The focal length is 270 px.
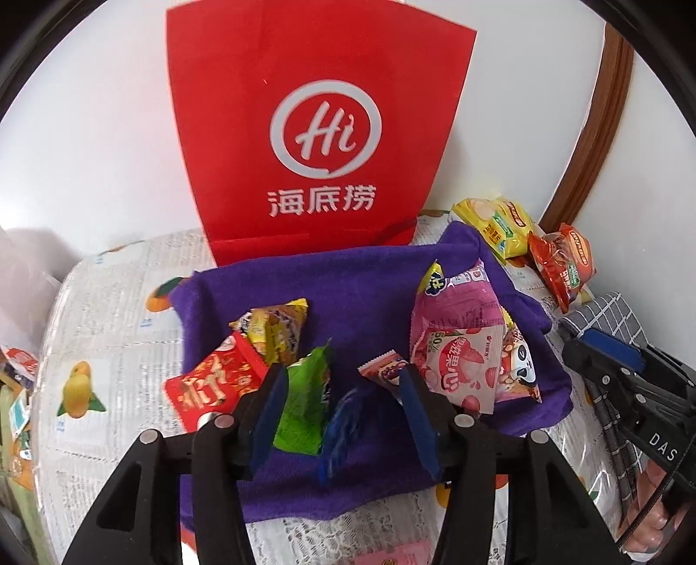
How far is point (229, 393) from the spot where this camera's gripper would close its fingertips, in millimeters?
76

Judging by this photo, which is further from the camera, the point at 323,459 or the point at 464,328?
the point at 464,328

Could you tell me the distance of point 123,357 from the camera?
0.646ft

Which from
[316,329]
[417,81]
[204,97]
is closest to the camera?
[204,97]

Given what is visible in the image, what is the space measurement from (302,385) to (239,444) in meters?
0.084

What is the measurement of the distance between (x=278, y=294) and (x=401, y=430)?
16.3cm

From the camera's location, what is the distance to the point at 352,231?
0.260m

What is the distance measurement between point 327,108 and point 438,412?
19.4 cm

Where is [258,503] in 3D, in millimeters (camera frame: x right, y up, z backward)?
(-59, -141, -140)

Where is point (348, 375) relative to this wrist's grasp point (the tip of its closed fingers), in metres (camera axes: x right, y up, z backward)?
(0.005, -0.027, -0.086)

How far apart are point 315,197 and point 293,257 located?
0.061 m

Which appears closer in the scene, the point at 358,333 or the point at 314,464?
the point at 314,464

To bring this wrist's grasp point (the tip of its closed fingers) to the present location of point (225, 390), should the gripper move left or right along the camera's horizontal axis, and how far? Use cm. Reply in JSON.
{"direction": "left", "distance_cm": 7.3}

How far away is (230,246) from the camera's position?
9.49 inches

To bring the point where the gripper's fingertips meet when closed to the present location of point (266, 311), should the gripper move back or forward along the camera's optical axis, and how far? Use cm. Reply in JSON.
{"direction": "forward", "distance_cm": 4.4}

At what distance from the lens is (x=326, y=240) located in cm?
26.2

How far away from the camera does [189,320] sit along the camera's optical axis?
0.198m

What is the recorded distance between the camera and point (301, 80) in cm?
13.1

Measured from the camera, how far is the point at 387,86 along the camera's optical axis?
14.6cm

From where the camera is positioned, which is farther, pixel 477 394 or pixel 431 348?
pixel 431 348

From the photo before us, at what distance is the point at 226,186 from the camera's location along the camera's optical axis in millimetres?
188

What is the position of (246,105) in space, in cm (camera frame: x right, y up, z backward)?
(-6.6, 13.4, -13.7)

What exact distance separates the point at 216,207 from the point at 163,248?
0.157 m

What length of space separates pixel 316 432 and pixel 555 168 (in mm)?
652

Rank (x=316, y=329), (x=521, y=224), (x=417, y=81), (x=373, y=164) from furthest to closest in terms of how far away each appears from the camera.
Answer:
(x=521, y=224) → (x=316, y=329) → (x=373, y=164) → (x=417, y=81)

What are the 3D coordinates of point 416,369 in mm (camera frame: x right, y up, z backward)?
(32, -29, -110)

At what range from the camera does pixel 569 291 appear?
0.284 metres
